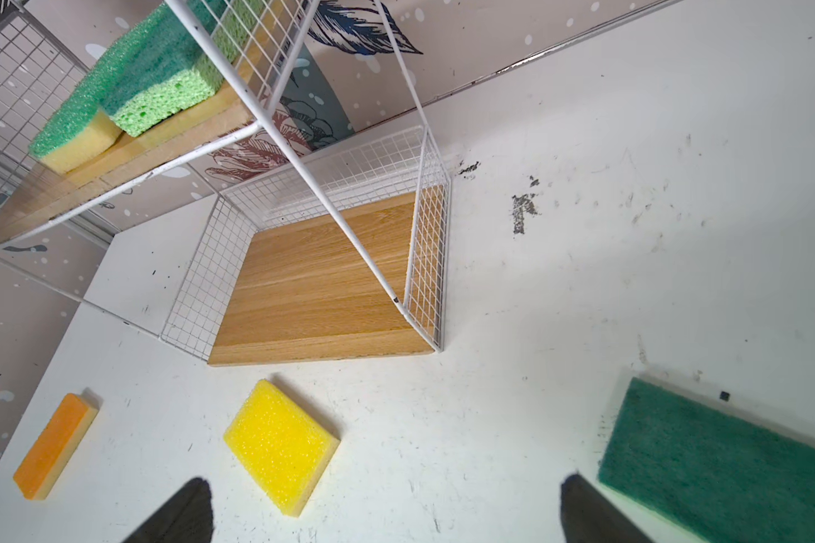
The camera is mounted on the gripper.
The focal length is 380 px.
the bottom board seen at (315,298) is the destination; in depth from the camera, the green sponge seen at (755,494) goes farther
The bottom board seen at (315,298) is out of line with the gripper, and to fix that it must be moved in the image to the right.
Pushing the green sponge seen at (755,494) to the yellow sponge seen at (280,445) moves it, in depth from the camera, farther
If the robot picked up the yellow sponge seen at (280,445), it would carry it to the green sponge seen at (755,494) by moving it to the right in the frame.
